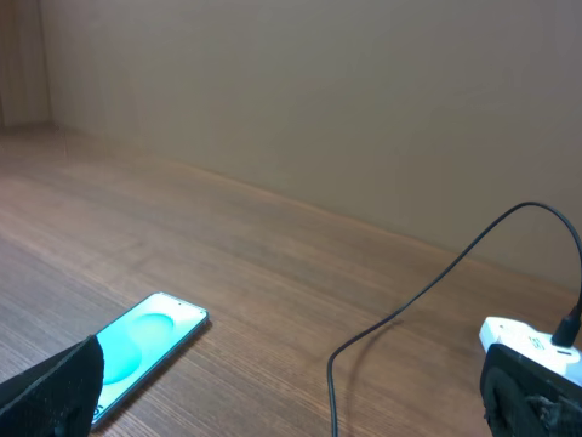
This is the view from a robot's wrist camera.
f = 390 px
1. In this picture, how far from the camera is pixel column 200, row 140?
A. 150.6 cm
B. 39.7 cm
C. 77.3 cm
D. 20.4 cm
C.
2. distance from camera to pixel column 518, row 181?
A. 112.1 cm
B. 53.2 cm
B.
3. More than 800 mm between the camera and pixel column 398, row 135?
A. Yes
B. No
B.
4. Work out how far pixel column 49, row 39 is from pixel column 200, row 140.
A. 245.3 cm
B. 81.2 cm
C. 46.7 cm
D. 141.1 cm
C.
